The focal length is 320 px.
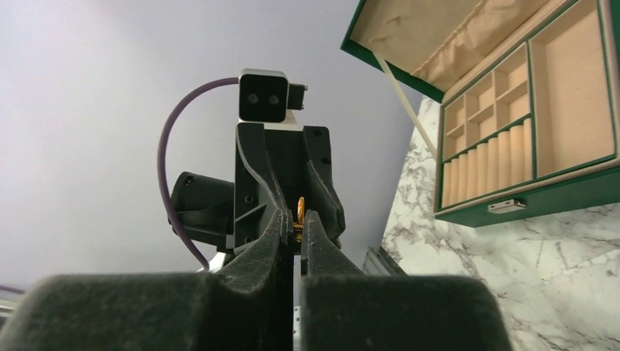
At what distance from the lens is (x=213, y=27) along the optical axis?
67.5 centimetres

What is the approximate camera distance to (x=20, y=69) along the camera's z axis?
645 millimetres

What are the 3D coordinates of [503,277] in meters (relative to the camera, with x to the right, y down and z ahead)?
(0.214, 0.112, 0.352)

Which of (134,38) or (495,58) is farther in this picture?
(134,38)

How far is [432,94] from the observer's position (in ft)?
1.522

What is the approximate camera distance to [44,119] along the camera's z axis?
663 millimetres

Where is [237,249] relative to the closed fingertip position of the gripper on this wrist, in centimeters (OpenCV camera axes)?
(-4.7, 3.2, 7.4)

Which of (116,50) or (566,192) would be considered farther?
(116,50)

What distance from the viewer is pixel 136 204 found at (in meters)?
0.703

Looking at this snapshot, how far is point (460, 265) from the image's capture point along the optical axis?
0.429 metres

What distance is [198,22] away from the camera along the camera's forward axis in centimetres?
67.1

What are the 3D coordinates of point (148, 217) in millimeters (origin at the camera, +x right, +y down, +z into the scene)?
(-366, 90, 709)

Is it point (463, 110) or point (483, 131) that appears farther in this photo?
point (463, 110)

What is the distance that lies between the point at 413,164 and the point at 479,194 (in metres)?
0.312

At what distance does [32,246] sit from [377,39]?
2.732 feet

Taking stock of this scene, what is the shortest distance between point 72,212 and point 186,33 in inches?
18.39

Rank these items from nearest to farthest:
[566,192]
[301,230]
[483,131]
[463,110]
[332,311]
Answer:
[332,311], [301,230], [566,192], [483,131], [463,110]

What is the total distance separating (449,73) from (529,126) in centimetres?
16.2

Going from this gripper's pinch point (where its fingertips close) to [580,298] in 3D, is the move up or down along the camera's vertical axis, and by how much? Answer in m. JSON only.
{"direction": "down", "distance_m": 0.084}

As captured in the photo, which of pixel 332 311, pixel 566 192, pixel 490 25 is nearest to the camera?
pixel 332 311

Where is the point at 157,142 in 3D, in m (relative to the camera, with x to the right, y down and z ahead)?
(-0.338, -0.077, 0.693)

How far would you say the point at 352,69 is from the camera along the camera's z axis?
0.713m

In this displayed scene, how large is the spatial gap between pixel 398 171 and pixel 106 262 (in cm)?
70.7

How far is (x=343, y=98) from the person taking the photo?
0.719 meters

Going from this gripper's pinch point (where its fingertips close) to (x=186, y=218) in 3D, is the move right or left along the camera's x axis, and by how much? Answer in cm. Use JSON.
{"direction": "left", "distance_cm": 11.4}

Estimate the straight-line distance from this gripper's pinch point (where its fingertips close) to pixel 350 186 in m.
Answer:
0.606

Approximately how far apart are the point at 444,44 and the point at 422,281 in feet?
1.394
